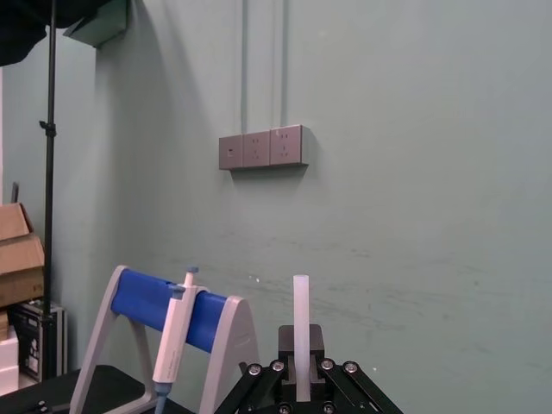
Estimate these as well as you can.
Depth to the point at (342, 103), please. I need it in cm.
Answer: 73.3
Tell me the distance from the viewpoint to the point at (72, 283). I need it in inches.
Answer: 59.9
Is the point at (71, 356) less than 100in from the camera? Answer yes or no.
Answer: Yes
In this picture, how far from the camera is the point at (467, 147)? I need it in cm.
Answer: 59.4
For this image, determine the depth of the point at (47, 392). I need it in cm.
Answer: 67.0
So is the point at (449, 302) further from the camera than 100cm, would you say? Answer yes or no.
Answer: No
